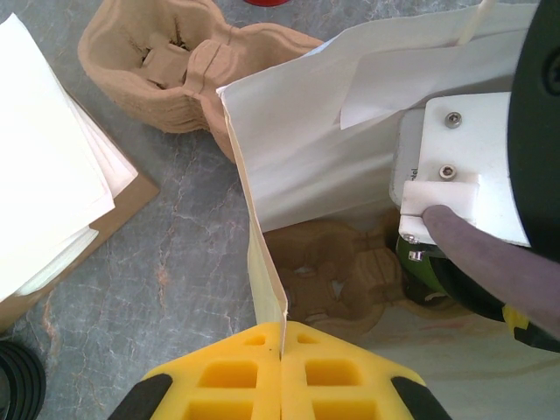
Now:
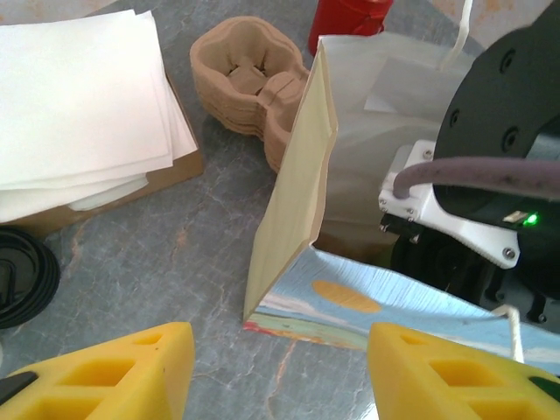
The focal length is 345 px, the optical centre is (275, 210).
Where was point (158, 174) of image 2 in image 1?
[105, 219]
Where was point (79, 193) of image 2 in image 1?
[20, 277]
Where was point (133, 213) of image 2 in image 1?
[98, 266]
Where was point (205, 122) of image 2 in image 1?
[142, 129]
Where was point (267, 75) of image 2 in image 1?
[189, 49]
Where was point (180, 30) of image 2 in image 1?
[70, 22]
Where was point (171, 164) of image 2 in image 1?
[113, 206]
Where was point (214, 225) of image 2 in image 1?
[194, 248]
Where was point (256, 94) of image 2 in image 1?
[183, 80]
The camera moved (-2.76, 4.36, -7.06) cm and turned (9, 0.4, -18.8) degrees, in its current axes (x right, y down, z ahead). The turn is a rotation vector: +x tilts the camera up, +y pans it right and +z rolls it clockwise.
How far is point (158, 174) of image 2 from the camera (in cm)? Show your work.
Match in image 1: (105, 219)
Lens distortion: small
With the camera's turn undone = (105, 219) rotated by (-9, -0.4, 18.8) degrees = (99, 216)
Shift in x = 99 - 158 = -59 px
Pixels from centre = 99 - 275 = -176 px
Depth = (focal length * move right - pixels from centre * move ahead) / shift = (345 * (-2.76) - (-176) * (-7.06)) / (-59) = (-952.2 - 1242.56) / (-59) = -2194.76 / (-59) = 37.2 cm
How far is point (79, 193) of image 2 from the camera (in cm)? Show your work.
Match in image 1: (20, 277)
Lens distortion: small
With the camera's turn undone = (20, 277) rotated by (-9, -0.4, 18.8) degrees = (-7, 244)
Shift in x = -7 - 79 = -86 px
Pixels from centre = -7 - 275 = -282 px
Depth = (focal length * move right - pixels from centre * move ahead) / shift = (345 * (-2.76) - (-282) * (-7.06)) / (-86) = (-952.2 - 1990.92) / (-86) = -2943.12 / (-86) = 34.2 cm
